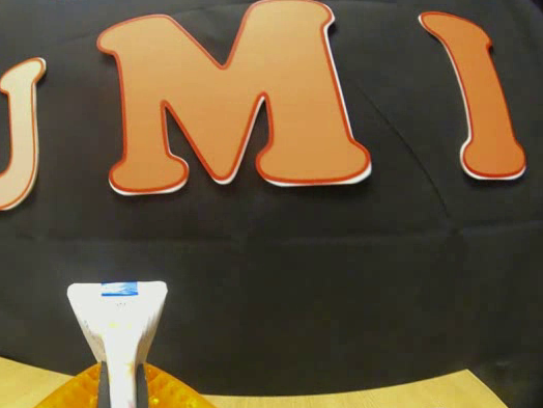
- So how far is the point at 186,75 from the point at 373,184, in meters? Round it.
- 0.29 meters
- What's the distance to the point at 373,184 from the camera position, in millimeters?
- 426 millimeters
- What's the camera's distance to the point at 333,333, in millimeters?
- 449 millimeters
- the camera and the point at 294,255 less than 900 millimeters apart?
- yes
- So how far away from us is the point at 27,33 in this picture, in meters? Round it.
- 0.43 meters
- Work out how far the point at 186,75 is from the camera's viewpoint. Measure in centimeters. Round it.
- 41 centimeters
